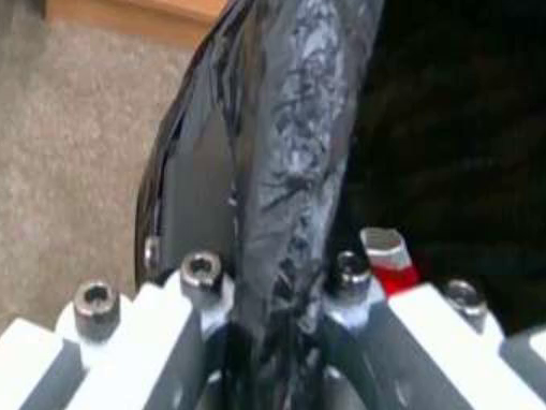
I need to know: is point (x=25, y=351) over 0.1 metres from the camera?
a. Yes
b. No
b.
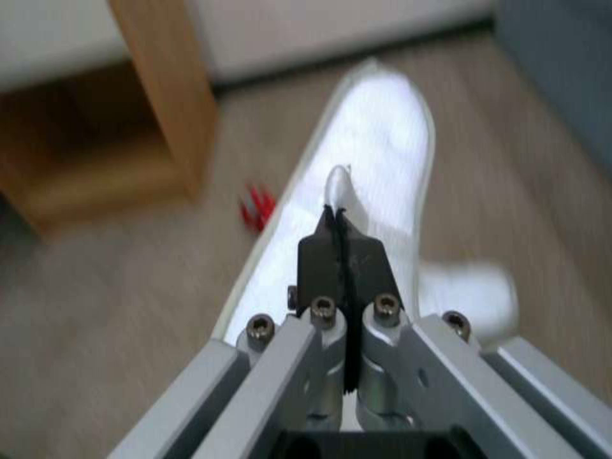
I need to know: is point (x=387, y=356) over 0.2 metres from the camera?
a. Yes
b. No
b.
